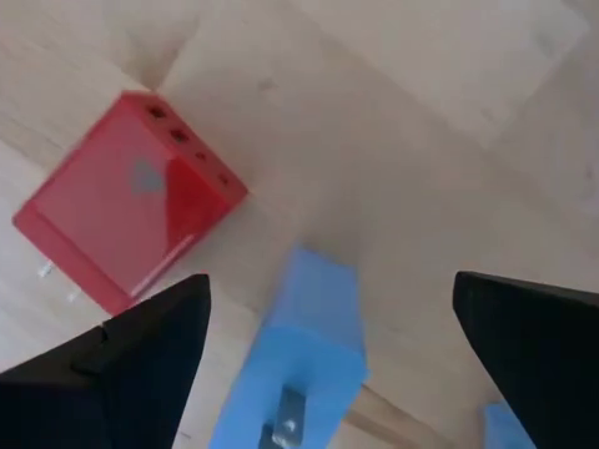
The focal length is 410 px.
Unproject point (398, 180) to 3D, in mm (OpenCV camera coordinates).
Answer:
(33, -15, 137)

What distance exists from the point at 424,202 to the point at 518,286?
2.22 inches

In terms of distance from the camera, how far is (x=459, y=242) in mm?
141

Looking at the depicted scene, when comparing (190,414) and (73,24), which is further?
(190,414)

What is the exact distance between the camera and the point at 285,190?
14.1 centimetres

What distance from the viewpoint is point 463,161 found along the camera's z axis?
0.437 ft

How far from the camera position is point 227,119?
0.446 feet

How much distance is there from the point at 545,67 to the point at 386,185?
60mm

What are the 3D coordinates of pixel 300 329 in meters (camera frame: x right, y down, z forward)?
(0.000, 0.025, 0.095)

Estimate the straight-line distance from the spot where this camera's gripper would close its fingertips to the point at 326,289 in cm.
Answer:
1.4

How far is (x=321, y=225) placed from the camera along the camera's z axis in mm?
143

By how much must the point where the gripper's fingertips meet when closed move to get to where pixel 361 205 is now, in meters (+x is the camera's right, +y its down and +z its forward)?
(0.011, -0.025, 0.031)

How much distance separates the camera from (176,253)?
0.122 meters

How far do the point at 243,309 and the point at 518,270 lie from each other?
10.0cm

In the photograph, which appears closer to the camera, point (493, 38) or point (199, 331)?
point (199, 331)

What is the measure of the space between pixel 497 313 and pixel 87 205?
0.112 metres

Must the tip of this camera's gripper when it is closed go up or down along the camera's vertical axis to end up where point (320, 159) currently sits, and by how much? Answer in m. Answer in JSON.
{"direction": "up", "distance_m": 0.040}

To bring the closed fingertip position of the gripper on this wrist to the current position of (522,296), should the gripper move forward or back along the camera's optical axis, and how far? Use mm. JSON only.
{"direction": "back", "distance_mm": 29}

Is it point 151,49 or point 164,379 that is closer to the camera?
point 164,379

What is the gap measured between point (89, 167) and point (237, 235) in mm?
53

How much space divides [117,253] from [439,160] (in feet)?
0.349

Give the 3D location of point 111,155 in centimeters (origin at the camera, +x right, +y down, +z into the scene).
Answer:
(-5.3, -2.0, 11.4)

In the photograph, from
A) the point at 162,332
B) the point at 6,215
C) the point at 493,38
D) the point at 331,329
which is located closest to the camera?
the point at 162,332

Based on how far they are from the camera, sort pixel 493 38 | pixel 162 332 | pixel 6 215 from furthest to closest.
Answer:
pixel 6 215 > pixel 493 38 > pixel 162 332

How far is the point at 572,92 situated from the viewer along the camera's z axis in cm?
12.5

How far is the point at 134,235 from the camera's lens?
0.121m

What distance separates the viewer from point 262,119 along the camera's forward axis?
135 millimetres
